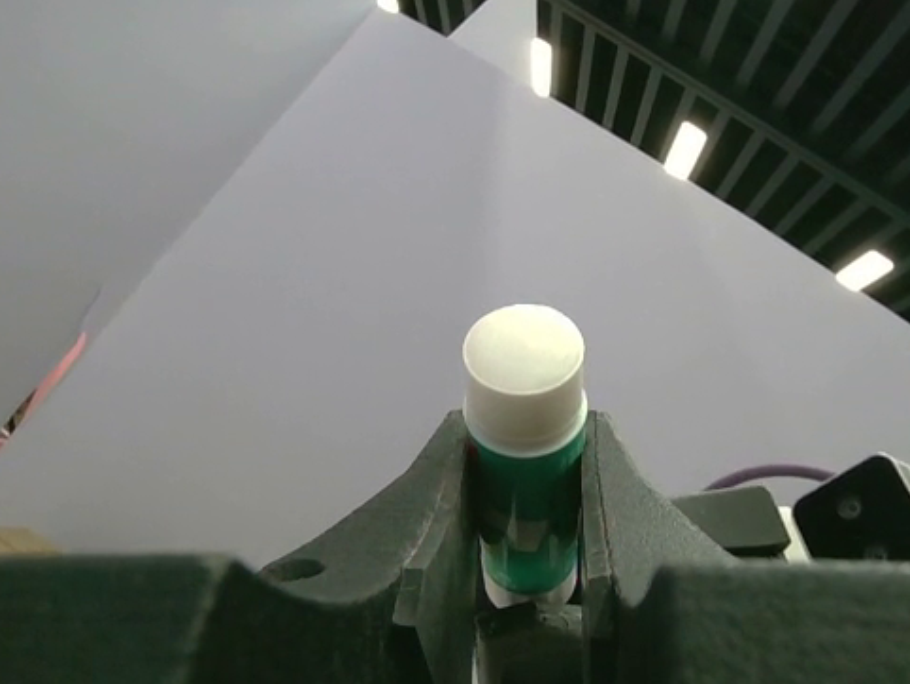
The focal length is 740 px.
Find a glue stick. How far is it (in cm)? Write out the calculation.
Location: (525, 352)
Edges: (472, 455), (580, 455)
Apparent size = 580 − 472 = 108 px
Actual size ≈ 1.7 cm
Distance from the camera = focal length × actual size / apparent size = 740 × 1.7 / 108 = 11.6 cm
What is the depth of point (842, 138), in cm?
259.7
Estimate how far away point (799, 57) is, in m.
2.38
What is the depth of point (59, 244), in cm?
73.5
